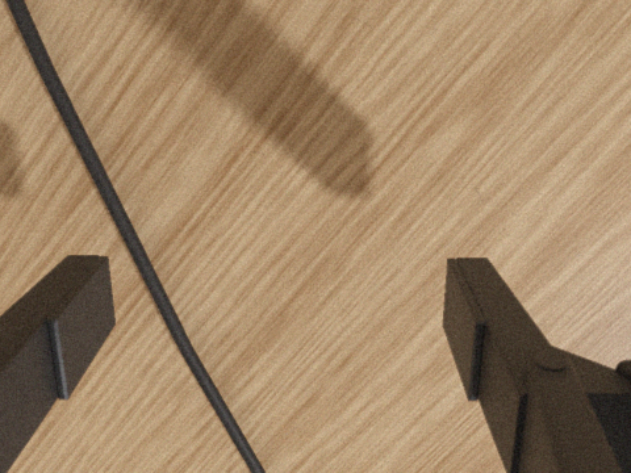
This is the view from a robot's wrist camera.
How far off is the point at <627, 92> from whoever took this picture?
It's roughly 6.1 inches from the lens.
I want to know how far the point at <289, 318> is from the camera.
About 7.0 inches from the camera.
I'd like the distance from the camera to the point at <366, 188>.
Looks like 6.4 inches.
